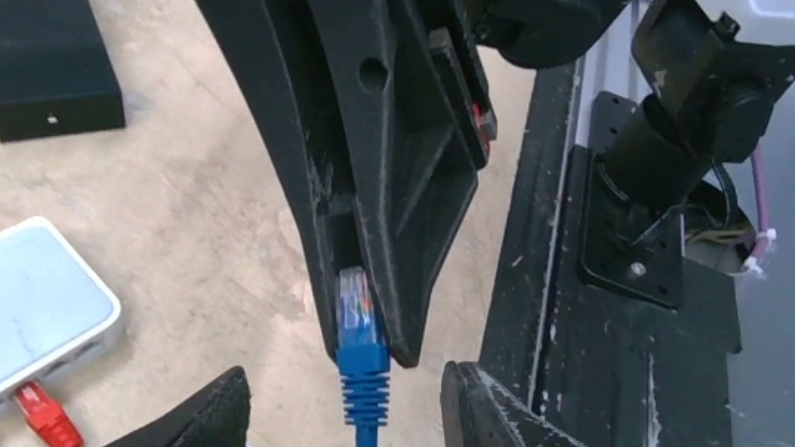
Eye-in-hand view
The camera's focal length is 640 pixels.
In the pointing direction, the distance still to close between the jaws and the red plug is 1.8 in.
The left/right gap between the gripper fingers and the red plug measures 5.2 in left.
